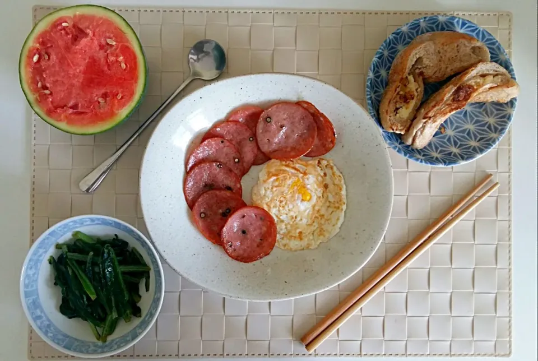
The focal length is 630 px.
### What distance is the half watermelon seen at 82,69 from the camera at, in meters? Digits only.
0.542

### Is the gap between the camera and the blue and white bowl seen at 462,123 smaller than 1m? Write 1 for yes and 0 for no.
1

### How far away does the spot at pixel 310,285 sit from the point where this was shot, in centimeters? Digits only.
55.7

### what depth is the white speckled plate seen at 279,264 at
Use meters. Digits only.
0.575

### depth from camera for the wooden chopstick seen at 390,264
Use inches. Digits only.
23.3

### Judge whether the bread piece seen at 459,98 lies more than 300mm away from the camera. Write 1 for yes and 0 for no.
1

